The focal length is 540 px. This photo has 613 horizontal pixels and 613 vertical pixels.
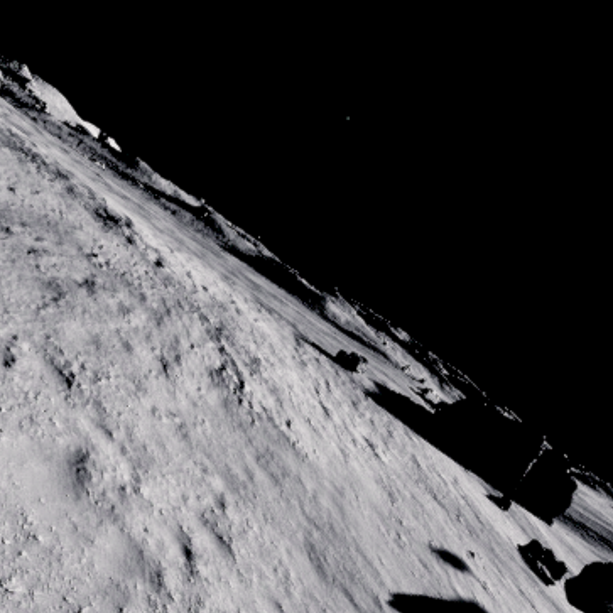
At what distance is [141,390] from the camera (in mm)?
11575

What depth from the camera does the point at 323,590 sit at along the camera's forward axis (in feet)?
33.6

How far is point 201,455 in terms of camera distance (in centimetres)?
1129

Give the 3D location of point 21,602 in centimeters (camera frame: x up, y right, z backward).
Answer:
(-314, -302, -532)

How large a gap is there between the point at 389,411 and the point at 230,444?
25605 millimetres

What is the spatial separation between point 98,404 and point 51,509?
3.14 meters

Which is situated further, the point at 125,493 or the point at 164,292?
the point at 164,292

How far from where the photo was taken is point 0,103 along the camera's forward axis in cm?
7276

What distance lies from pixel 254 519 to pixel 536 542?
17.7 m

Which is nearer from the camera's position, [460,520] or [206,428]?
[206,428]

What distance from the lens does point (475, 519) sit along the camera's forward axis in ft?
94.6

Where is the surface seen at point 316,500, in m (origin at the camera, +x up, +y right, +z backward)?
(-5.27, 0.28, -13.86)

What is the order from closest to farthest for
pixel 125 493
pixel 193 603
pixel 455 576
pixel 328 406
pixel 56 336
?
1. pixel 193 603
2. pixel 125 493
3. pixel 56 336
4. pixel 455 576
5. pixel 328 406

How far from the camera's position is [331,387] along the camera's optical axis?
28675mm

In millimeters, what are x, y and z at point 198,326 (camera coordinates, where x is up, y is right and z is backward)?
(-852, -3719, -18691)

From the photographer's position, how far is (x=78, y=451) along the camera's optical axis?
8118mm

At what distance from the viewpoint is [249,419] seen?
15114 mm

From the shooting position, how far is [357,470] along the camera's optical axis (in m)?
19.2

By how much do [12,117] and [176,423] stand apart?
6561cm

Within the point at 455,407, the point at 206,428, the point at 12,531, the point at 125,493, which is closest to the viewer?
the point at 12,531

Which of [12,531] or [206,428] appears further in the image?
[206,428]

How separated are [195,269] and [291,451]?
17196 mm

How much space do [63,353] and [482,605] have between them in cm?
1553
